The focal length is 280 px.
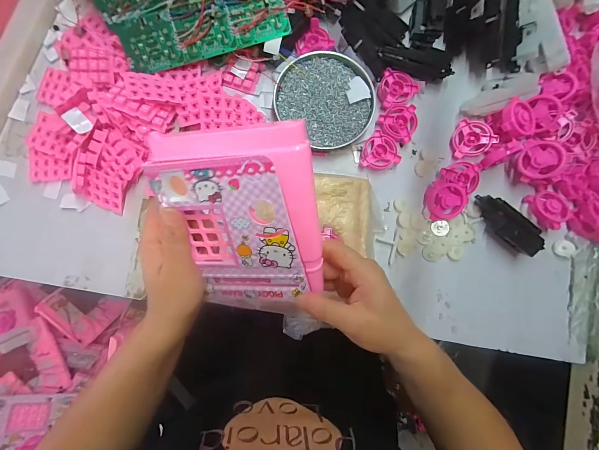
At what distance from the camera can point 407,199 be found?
40.5cm

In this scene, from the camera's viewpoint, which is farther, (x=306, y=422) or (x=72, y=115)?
(x=72, y=115)

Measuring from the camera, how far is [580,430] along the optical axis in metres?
0.393

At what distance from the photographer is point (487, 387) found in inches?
33.93

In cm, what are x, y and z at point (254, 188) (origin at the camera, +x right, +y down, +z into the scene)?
(-3.4, -2.8, 21.5)

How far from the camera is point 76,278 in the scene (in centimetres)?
38.0

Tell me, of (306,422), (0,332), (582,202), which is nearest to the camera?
(306,422)

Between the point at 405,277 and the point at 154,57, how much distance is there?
0.450 meters

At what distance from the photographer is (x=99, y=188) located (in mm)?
371

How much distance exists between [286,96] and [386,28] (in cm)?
17.3

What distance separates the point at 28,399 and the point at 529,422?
1.144 meters

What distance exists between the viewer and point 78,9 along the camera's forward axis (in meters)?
0.413

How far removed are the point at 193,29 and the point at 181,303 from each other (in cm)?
34.7

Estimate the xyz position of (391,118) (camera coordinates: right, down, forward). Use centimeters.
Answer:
(13.0, -15.1, 39.9)

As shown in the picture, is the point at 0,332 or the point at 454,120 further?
the point at 0,332

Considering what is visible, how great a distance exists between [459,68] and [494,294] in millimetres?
332

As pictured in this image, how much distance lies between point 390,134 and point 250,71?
8.62 inches

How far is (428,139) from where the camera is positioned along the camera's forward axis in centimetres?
41.2

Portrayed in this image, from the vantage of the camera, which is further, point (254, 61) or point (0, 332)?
point (0, 332)

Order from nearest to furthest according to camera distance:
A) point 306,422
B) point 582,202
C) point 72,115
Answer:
point 306,422 < point 72,115 < point 582,202

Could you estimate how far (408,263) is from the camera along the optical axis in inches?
15.55

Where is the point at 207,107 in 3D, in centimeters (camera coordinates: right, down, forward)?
(-12.0, -15.2, 36.6)

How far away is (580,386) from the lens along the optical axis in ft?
1.327
